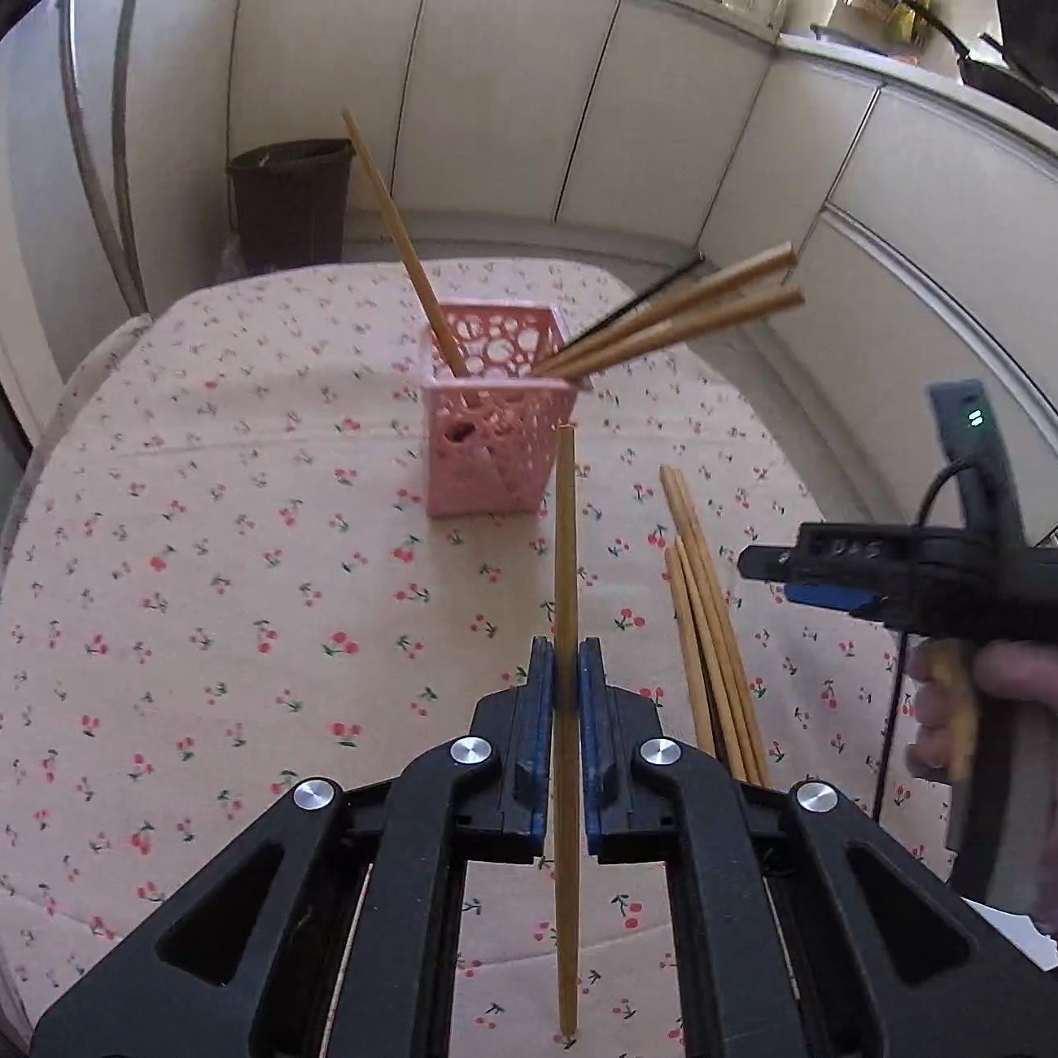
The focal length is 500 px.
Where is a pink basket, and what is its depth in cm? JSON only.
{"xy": [489, 424], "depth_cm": 23.0}
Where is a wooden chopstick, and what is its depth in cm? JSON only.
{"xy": [453, 358], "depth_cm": 23.8}
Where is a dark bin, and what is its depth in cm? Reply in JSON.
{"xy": [290, 189], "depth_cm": 61.2}
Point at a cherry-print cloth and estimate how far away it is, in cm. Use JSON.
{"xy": [236, 608], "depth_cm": 21.8}
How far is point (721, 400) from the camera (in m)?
0.432
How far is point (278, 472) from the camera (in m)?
0.273
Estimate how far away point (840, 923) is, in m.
0.040
